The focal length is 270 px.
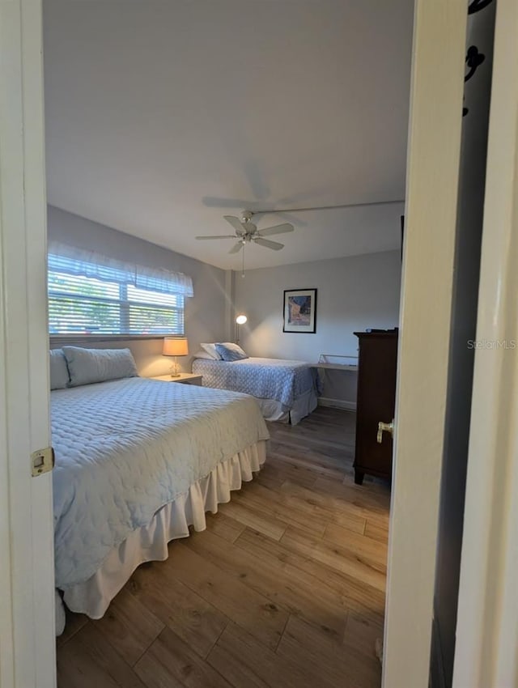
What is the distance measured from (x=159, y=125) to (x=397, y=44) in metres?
1.26

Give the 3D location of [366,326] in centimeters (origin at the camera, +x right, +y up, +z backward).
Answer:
(164, 27, -408)

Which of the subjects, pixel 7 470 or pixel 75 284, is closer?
pixel 7 470

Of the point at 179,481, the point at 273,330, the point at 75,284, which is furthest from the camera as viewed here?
the point at 273,330

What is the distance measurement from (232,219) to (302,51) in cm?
124

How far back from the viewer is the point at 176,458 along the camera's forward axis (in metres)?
1.45

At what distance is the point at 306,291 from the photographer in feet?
14.8

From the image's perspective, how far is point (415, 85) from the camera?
0.35 m

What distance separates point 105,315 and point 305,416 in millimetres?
2867

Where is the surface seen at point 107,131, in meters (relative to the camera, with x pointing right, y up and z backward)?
(-0.93, 1.30, -1.63)

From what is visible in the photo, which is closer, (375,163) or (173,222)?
(375,163)

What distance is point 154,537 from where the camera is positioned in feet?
4.58

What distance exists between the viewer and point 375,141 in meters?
1.70

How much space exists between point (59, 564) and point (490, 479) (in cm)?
139

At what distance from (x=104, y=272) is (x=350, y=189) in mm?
2775

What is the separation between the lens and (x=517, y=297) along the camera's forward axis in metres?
0.28

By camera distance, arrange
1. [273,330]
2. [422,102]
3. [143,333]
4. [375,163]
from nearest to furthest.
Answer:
[422,102] → [375,163] → [143,333] → [273,330]

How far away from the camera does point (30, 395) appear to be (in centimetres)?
58

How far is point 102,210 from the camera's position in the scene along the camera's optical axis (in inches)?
107

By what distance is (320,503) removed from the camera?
186 cm

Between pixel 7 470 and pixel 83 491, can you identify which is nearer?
pixel 7 470

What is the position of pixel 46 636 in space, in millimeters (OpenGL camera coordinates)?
(-514, -708, -646)

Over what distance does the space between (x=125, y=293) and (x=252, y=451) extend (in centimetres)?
256
